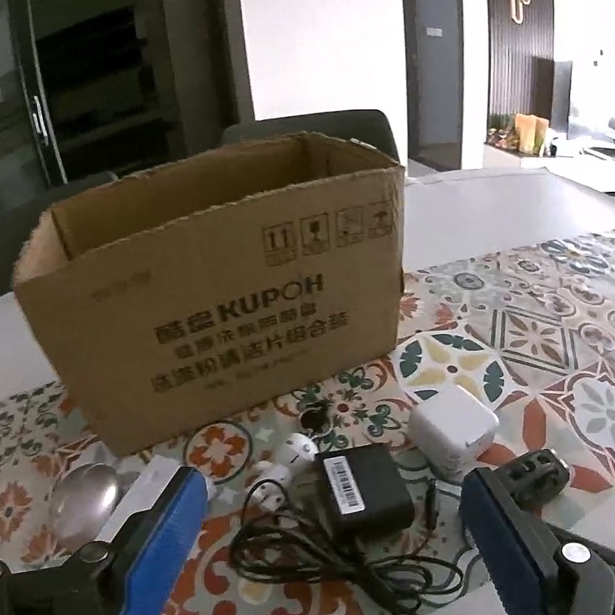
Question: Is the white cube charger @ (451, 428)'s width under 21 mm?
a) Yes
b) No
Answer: b)

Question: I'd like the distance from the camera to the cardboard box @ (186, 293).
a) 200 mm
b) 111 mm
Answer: a)

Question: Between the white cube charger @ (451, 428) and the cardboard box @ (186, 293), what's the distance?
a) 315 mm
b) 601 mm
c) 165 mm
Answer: c)

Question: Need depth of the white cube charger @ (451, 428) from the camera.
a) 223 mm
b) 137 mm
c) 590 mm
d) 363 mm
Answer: a)

